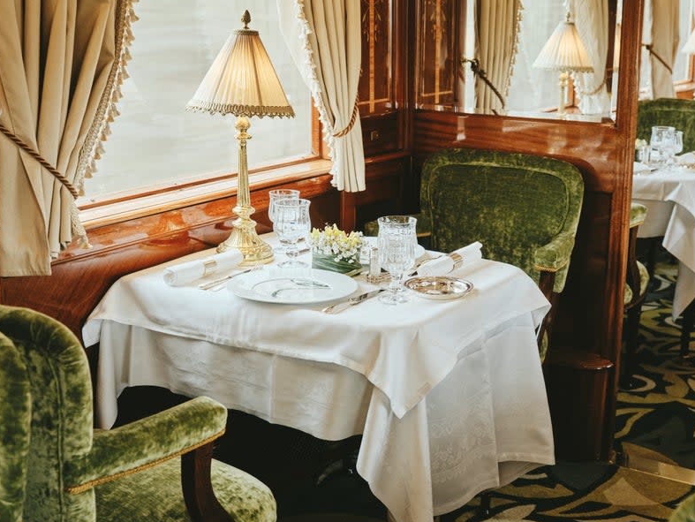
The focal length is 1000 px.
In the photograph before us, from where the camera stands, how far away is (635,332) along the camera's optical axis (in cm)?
385

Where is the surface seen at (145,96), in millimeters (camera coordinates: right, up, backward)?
(-622, 506, -3109)

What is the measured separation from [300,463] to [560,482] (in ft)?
2.61

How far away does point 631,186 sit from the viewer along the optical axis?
10.6 ft

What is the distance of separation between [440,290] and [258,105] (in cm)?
68

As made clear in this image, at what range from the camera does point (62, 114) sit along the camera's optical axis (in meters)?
2.46

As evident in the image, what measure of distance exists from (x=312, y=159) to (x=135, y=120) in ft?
2.48

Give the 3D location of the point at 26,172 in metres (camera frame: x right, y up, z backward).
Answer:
(-0.76, 0.21, -2.41)

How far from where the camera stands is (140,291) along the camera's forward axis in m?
2.61

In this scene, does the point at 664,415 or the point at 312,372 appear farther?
the point at 664,415

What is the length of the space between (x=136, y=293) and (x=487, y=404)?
3.14 feet

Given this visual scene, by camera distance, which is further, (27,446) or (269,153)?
(269,153)

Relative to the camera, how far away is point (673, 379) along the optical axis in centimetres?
392

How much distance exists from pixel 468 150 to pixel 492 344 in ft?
3.44

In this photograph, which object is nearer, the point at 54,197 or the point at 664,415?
the point at 54,197

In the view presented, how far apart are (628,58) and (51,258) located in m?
1.82

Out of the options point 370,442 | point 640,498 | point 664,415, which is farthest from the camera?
point 664,415

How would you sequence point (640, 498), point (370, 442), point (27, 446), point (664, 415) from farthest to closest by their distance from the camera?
1. point (664, 415)
2. point (640, 498)
3. point (370, 442)
4. point (27, 446)

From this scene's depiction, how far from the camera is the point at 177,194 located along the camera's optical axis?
308 centimetres

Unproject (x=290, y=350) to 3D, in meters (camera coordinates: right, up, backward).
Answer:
(-0.13, -0.21, -2.33)

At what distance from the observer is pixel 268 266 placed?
8.92 feet

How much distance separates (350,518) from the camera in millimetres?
2818

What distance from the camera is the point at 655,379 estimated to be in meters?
3.92
